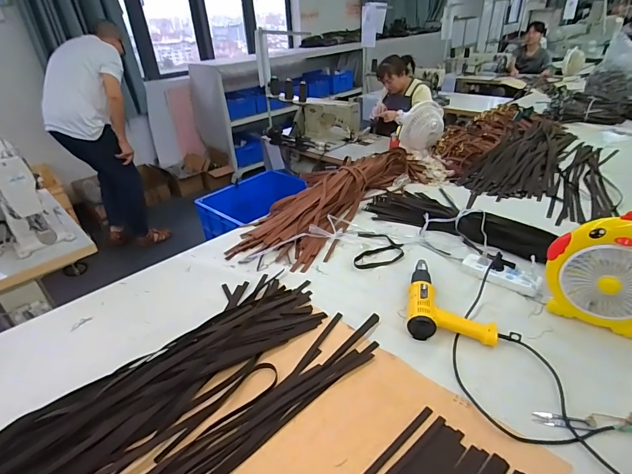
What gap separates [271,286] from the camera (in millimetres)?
1065

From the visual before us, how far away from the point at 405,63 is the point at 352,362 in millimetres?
2152

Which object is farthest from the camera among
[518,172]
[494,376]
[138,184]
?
[138,184]

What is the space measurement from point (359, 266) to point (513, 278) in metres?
0.429

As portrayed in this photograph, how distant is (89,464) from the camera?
657 millimetres

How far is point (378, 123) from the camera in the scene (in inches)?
94.59

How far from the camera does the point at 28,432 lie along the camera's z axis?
0.679 meters

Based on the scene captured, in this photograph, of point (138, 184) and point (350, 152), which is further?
point (138, 184)

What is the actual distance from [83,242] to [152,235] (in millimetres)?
1279

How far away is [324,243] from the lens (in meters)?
1.232

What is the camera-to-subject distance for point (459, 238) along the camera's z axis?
1.194 m

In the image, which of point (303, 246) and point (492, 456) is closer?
point (492, 456)

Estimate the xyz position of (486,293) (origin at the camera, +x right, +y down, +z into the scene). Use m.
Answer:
(0.463, 0.153, 0.988)

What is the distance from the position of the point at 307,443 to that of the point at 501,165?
4.613ft

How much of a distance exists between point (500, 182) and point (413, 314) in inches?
37.22

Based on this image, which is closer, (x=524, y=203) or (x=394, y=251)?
(x=394, y=251)

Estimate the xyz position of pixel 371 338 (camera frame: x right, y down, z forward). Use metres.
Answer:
(0.137, 0.248, 0.890)

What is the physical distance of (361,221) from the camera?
1355 mm

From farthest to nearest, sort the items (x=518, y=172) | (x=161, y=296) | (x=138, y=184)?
(x=138, y=184)
(x=518, y=172)
(x=161, y=296)

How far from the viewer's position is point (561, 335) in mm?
832

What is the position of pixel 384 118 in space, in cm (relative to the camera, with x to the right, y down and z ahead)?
(44.0, -76.2, 234.2)

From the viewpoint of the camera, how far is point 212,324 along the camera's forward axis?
0.907 meters

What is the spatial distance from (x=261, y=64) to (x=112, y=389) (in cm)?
198.4
